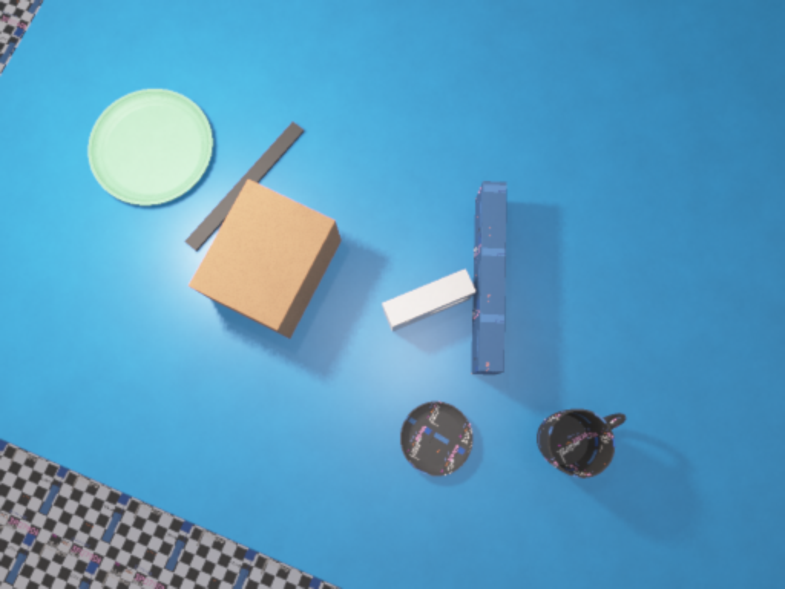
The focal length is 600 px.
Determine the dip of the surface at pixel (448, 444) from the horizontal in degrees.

0°

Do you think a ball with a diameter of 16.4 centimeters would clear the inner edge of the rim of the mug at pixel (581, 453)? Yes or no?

no

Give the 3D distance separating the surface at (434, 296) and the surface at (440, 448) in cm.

20.5 centimeters

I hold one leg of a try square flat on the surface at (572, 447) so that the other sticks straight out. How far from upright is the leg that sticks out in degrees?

0°

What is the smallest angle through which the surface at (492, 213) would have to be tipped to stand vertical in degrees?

90°

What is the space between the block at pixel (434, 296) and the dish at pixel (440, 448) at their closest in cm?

10.7 centimeters

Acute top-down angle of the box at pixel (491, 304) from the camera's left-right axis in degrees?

87°

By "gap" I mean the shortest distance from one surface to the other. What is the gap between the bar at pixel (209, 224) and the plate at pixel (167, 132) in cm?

4.3 centimeters

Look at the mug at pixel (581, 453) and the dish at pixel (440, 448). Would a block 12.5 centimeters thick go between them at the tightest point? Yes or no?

no

